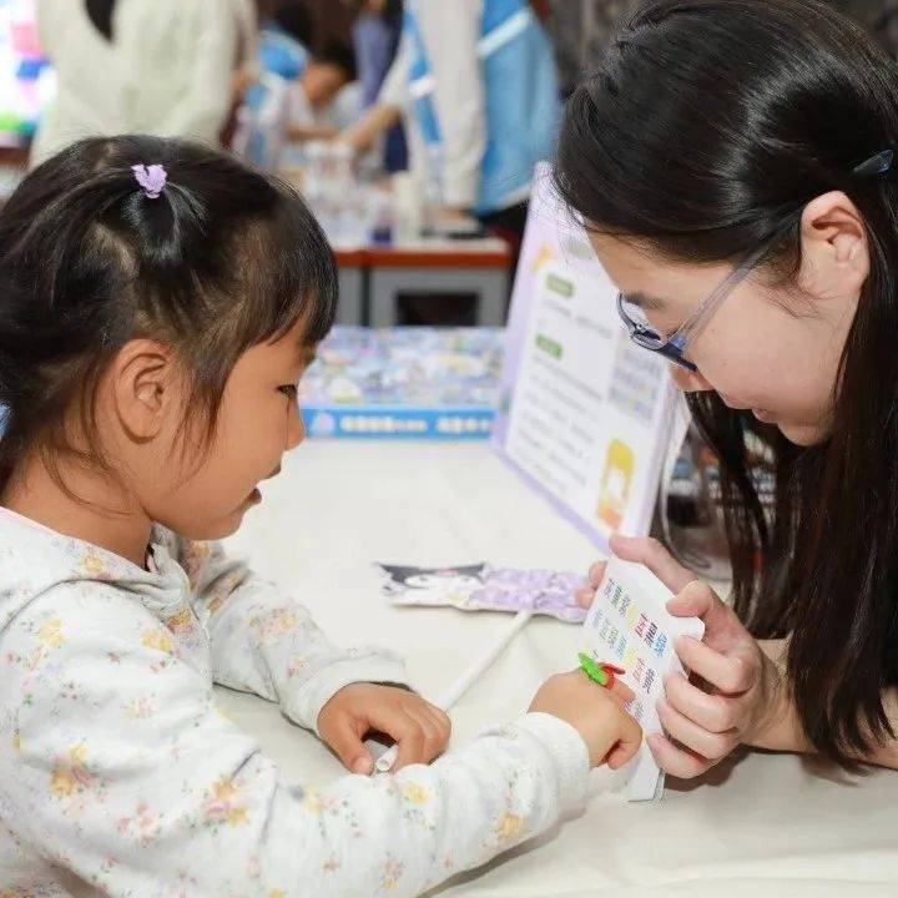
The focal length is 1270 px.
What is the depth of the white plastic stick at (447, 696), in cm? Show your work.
Edge pixels: (532, 612), (376, 772)
Real span ≈ 18.6 cm
Span in pixels = √((532 − 376)² + (772 − 612)²) = 223 px
Distance from the camera = focal length × real span ÷ span in pixels = 1270 × 18.6 ÷ 223 = 105.9 cm
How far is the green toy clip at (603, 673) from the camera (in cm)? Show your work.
Edge pixels: (577, 655), (622, 674)
Real span ≈ 3.5 cm
Span in pixels = √((622 − 577)² + (674 − 655)²) = 49 px
Distance from the camera = focal length × real span ÷ span in pixels = 1270 × 3.5 ÷ 49 = 90.7 cm
